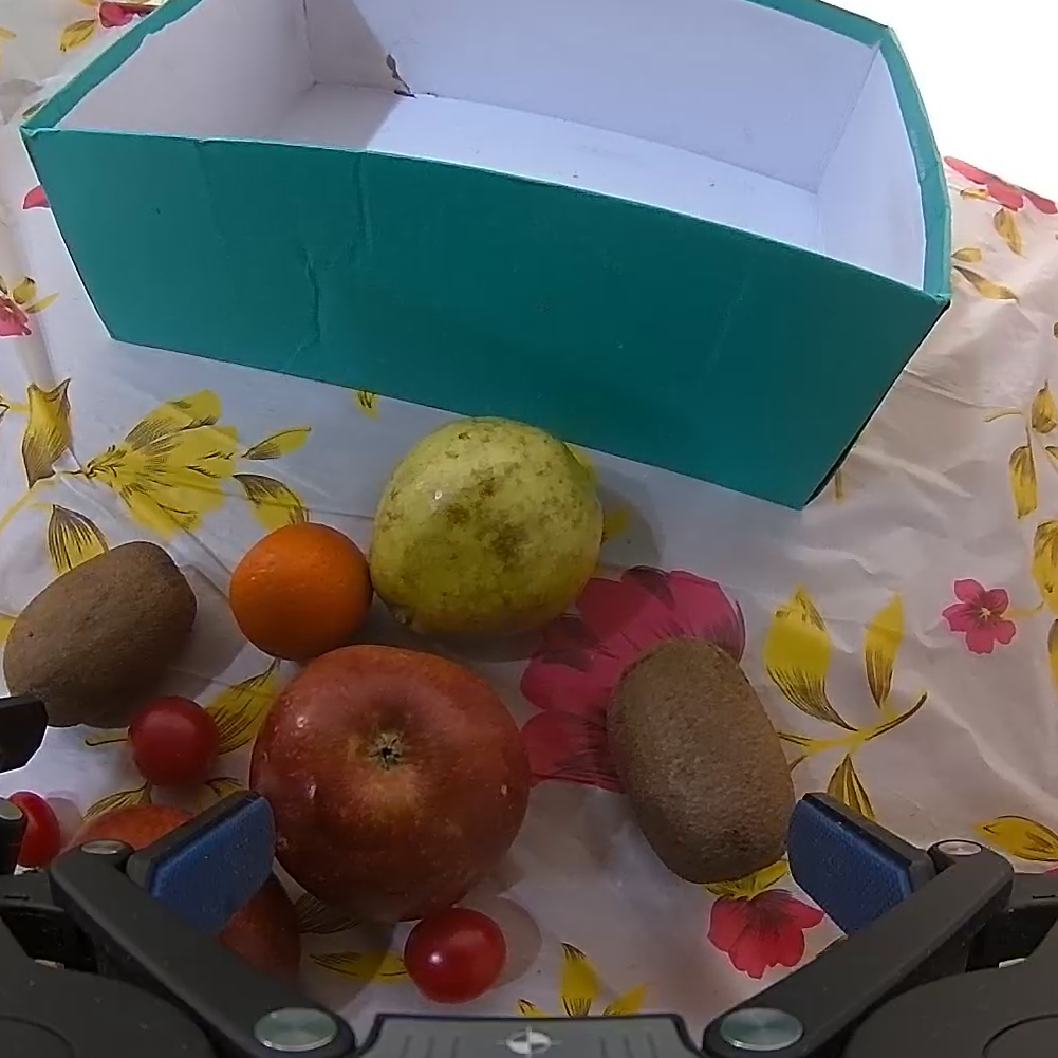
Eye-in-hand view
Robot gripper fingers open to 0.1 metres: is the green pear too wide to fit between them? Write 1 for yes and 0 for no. 0
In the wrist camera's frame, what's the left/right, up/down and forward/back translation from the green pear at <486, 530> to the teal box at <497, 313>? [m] 0.001 metres to the right, 0.066 metres up, 0.021 metres forward
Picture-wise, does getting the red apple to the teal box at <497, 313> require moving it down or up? up
